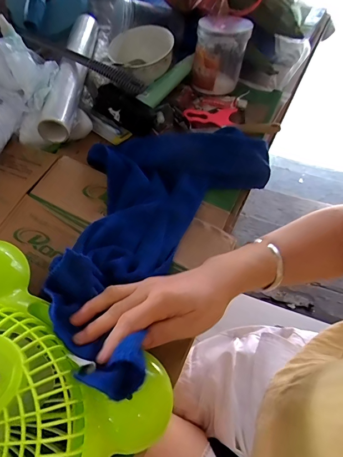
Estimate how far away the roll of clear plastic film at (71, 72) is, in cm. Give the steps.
Edges: (92, 16), (48, 141)
Actual span ≈ 23.2 cm
Span in pixels = √((92 - 48)² + (141 - 16)²) = 133 px
Focal length ≈ 320 px
Depth = focal length · actual span / span in pixels = 320 · 23.2 / 133 = 55.8 cm
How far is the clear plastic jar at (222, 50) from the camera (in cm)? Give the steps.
Edges: (222, 16), (222, 95)
Actual span ≈ 13.5 cm
Span in pixels = 95 - 16 = 79 px
Depth = focal length · actual span / span in pixels = 320 · 13.5 / 79 = 54.7 cm
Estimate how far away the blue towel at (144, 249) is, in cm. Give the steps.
Edges: (232, 127), (77, 379)
Actual span ≈ 36.8 cm
Span in pixels = √((232 - 77)² + (379 - 127)²) = 296 px
Depth = focal length · actual span / span in pixels = 320 · 36.8 / 296 = 39.8 cm
